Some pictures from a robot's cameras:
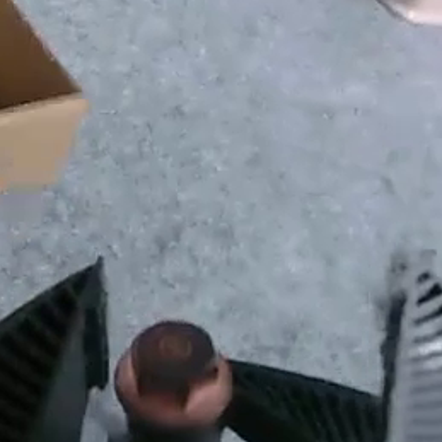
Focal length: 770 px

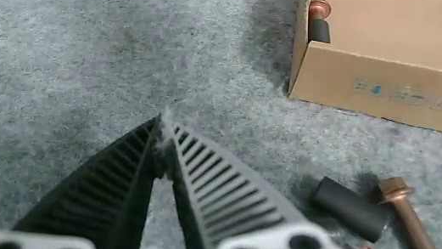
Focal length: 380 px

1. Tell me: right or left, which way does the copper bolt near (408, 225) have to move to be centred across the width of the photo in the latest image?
left
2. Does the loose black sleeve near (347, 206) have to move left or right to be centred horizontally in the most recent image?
left
